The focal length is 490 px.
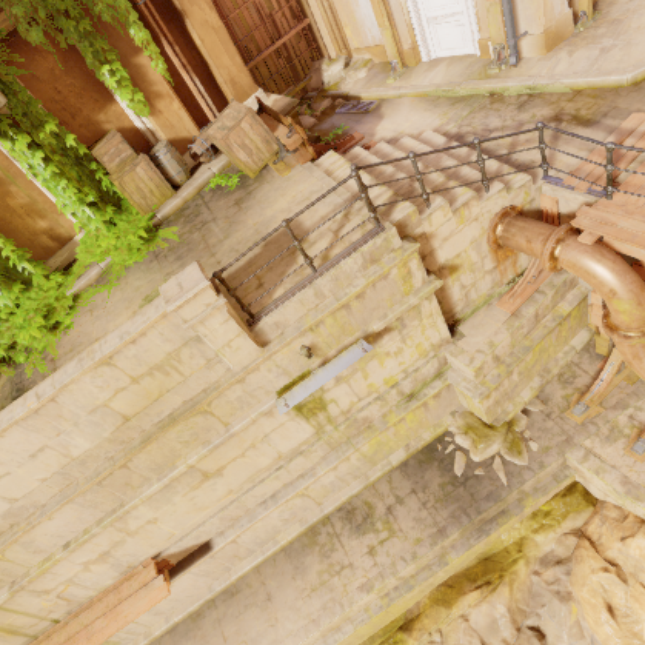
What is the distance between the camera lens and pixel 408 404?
29.3ft

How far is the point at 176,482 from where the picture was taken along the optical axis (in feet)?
25.2

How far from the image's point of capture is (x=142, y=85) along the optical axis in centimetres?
932

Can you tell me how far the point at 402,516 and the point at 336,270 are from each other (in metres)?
4.93

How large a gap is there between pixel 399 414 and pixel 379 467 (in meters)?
1.35

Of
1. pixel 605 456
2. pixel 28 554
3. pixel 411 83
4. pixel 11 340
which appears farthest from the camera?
pixel 411 83

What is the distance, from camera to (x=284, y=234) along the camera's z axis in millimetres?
7862

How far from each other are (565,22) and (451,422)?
7.83 m

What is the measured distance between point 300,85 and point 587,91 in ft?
22.5

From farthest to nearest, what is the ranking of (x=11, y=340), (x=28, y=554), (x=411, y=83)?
(x=411, y=83), (x=11, y=340), (x=28, y=554)

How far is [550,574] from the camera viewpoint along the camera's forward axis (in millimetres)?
8745

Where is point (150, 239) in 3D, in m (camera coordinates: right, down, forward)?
(-3.46, -1.65, 9.63)

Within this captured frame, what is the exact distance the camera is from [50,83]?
343 inches

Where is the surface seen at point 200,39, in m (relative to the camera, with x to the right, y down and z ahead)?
(-2.41, -5.56, 9.57)

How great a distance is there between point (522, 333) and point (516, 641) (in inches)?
208

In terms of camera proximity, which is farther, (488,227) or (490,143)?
(490,143)

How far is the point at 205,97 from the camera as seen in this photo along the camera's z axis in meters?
10.2

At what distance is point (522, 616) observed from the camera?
8.68 meters

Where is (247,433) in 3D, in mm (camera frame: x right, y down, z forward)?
(-1220, 1768, 7771)

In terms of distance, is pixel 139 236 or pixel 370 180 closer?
pixel 370 180

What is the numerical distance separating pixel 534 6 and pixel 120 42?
755 centimetres

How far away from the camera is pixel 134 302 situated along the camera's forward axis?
8.49 meters

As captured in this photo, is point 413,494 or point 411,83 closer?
point 413,494
